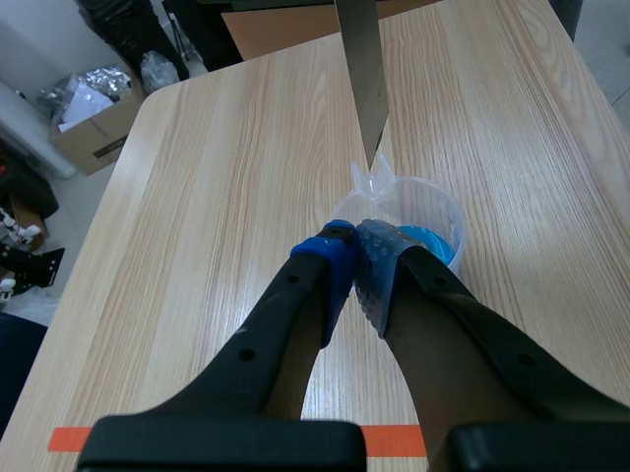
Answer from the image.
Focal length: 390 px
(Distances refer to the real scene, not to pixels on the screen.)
How distant is the spot at (x=388, y=316) from the spot at (x=137, y=343)? No need to be exact.
13 inches

How distant is the spot at (x=493, y=326) from the spot at (x=112, y=204)? No need to be exact.
22 inches

How distant is the spot at (x=586, y=118) from the spot at (x=31, y=34)? No need to be exact.
96 inches

Would you say the spot at (x=31, y=34) or the spot at (x=371, y=360) is farther from the camera?
the spot at (x=31, y=34)

Estimate how far from the lens the spot at (x=493, y=326) is. No need to be exact.
3 inches

I'd like the distance from the camera to the spot at (x=388, y=316). No need to be exact.
4 inches

Are the camera and the spot at (x=137, y=343) separated by more than 30 inches? (yes/no)
no

